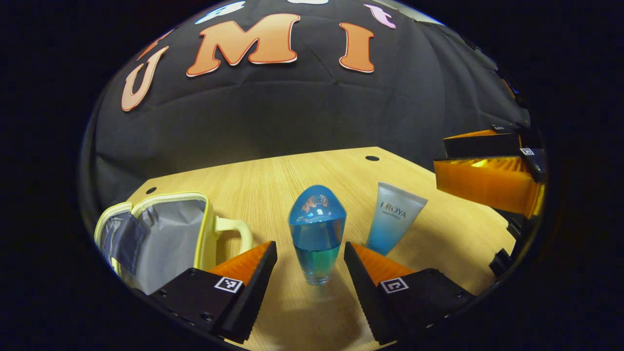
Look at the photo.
**camera distance: the spot at pixel (210, 182) less than the spot at pixel (305, 105)? True or false?**
true

**camera distance: the spot at pixel (293, 292) less than the spot at pixel (276, 185)? True or false?**
true

**camera distance: the spot at pixel (237, 146) less than the spot at pixel (412, 256)? True or false?**
false

**How far does the camera sit from the spot at pixel (242, 273)? Tell me briefly.**
3.2 inches.

**distance from the spot at pixel (237, 146) to the spot at pixel (293, 292)? Tell me briefly.**
roughly 22.2 inches

**Determine the distance from the spot at pixel (412, 256) to the spot at pixel (242, 273). Tell me briefly.**
Approximately 9.8 inches.

